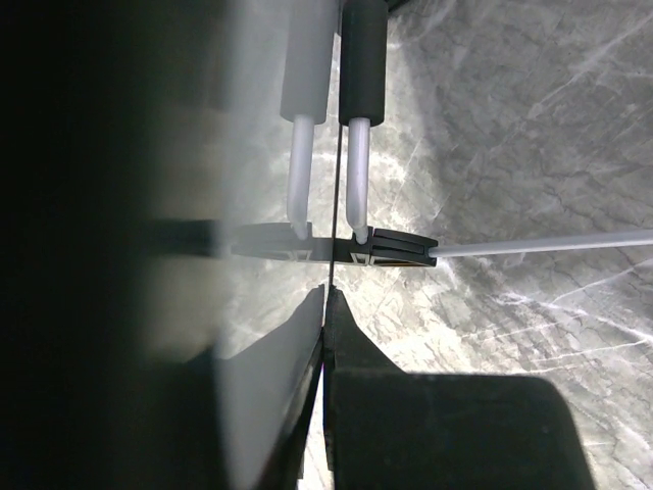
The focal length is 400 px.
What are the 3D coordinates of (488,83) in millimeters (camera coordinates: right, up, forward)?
(74, 77, 192)

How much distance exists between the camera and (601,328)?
0.532ft

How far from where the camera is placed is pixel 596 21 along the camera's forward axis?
15.0 cm

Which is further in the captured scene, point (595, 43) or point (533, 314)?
point (533, 314)

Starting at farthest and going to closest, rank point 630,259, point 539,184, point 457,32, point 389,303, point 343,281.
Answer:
point 343,281 → point 389,303 → point 457,32 → point 539,184 → point 630,259

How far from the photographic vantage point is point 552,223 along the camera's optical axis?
174mm

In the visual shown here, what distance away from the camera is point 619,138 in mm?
148

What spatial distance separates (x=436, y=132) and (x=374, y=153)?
5.5 cm

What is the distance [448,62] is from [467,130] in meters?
0.038

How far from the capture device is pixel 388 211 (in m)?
0.265

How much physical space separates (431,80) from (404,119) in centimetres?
2.9

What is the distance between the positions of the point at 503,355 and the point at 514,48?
14.8 centimetres

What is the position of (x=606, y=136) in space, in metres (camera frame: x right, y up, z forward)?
(0.104, 0.041, 0.152)

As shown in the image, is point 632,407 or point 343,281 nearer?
point 632,407

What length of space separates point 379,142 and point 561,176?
0.405ft

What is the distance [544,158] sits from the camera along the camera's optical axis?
0.173 metres

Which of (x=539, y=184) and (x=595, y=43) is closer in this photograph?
(x=595, y=43)

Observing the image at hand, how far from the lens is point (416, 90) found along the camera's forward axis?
23.1 cm

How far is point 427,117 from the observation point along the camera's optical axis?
0.746ft

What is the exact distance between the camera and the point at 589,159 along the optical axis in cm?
15.8

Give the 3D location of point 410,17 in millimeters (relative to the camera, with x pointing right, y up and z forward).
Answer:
(44, 129, 228)

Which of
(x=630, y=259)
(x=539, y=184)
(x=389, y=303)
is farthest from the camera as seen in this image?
(x=389, y=303)

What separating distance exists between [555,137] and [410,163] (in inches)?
3.46
